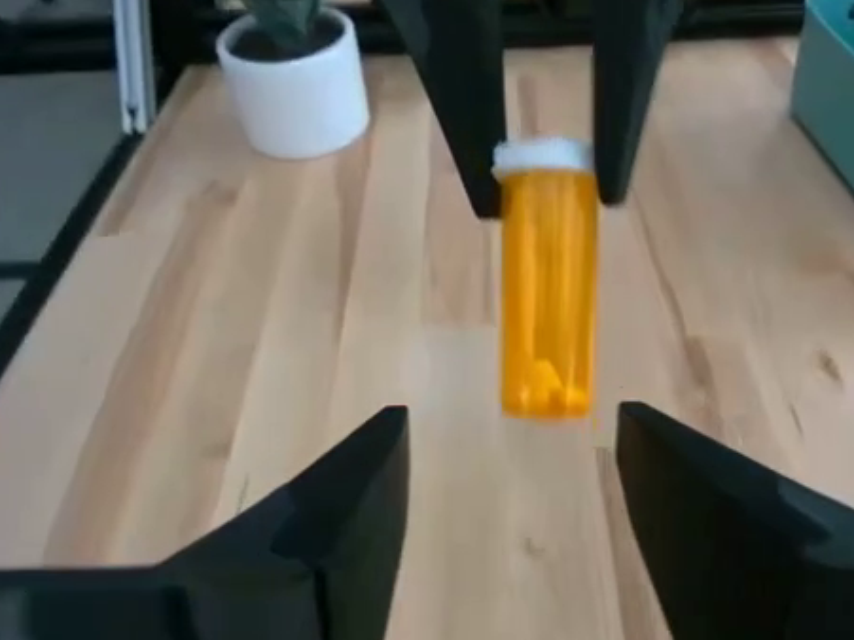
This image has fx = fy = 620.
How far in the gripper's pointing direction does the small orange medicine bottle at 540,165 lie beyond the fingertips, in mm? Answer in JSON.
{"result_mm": 42}
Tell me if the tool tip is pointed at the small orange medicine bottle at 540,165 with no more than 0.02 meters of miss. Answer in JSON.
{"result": false}
